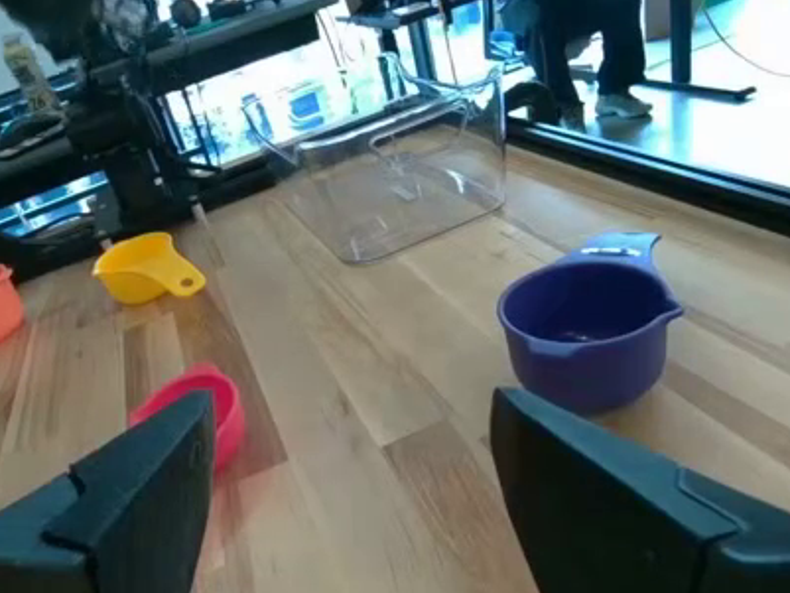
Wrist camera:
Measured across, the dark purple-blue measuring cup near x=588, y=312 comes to 7.4 cm.
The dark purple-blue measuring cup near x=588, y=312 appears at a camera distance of 33.4 cm.
